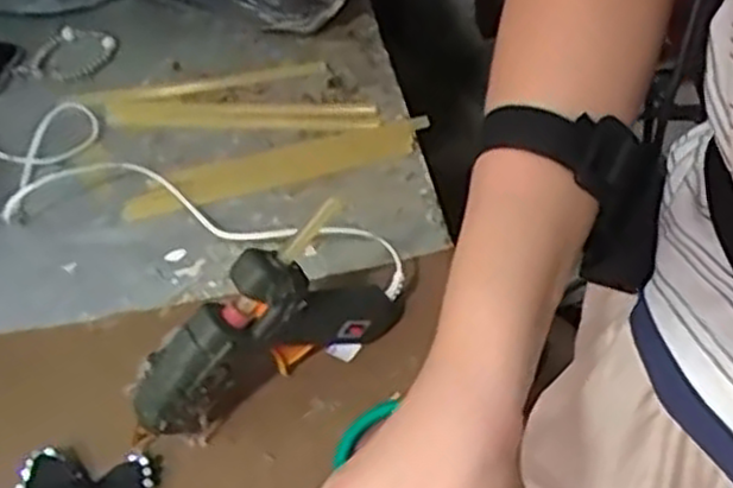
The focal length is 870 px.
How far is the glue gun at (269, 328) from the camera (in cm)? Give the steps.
Edge pixels: (138, 433), (388, 290)
Actual span ≈ 21.3 cm
Apparent span = √((388 - 138)² + (433 - 290)²) = 288 px
Depth = focal length · actual span / apparent span = 870 · 21.3 / 288 = 64.3 cm
